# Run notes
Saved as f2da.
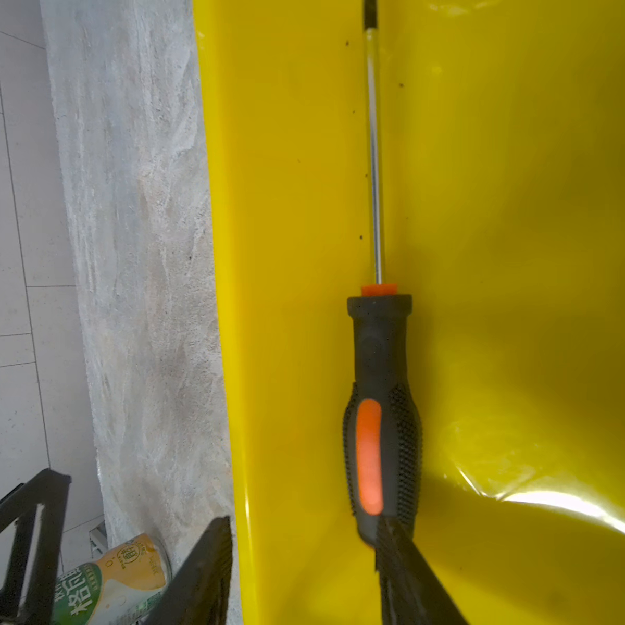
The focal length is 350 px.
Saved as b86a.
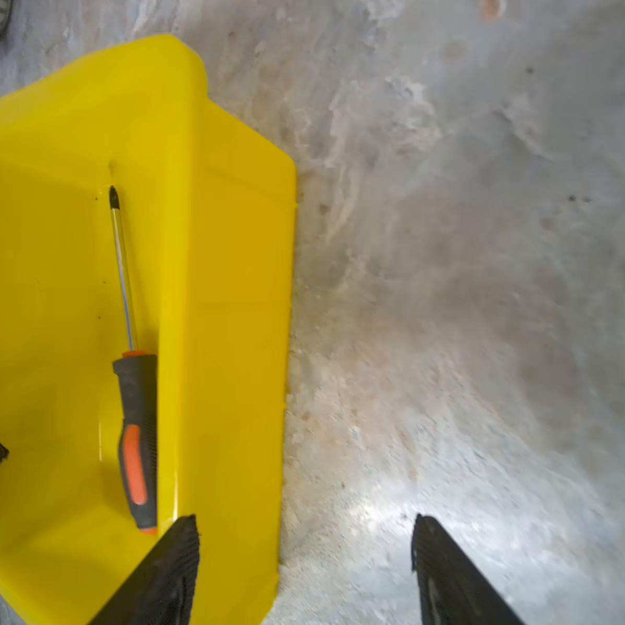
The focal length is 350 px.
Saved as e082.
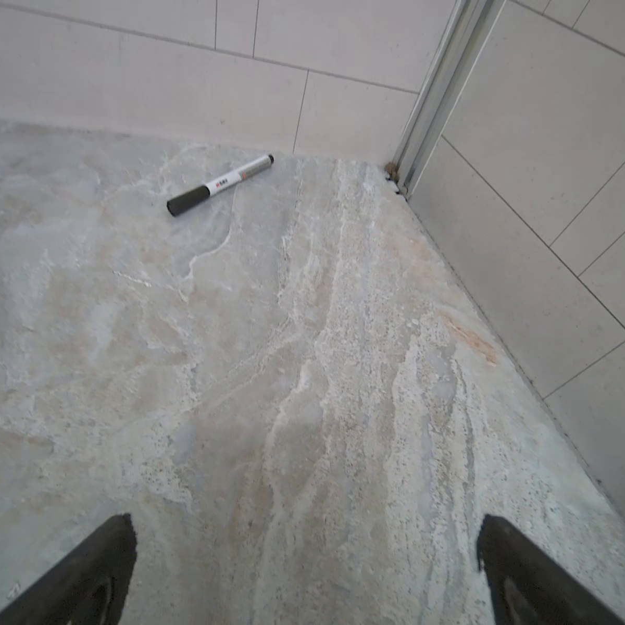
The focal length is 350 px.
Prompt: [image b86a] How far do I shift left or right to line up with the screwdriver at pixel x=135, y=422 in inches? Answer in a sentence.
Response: The lateral move that lines the hand up with the screwdriver at pixel x=135, y=422 is 3.7 inches to the left.

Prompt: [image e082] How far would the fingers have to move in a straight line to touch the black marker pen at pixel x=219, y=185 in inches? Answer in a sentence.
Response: The gap from the gripper tips to the black marker pen at pixel x=219, y=185 is around 12.7 inches.

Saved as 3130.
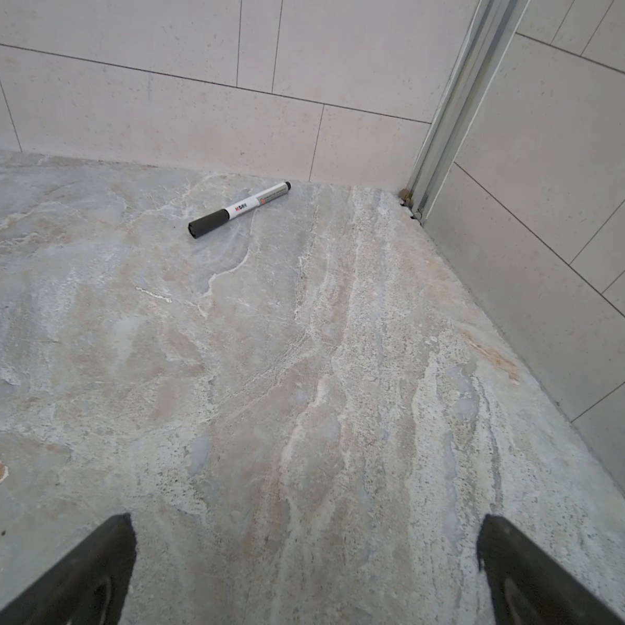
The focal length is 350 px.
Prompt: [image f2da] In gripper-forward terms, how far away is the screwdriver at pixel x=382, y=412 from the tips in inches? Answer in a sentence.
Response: Moving straight along its axis, the tool tip reaches the level of the screwdriver at pixel x=382, y=412 after 1.4 inches.

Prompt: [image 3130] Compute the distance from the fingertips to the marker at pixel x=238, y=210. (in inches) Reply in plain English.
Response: Straight-line range from the fingertips to the marker at pixel x=238, y=210: 12.6 inches.

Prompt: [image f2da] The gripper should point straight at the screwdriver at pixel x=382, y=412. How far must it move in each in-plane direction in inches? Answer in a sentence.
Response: The planar move that aligns the end effector with the screwdriver at pixel x=382, y=412 is 1.1 inches to the right and 0.3 inches up.

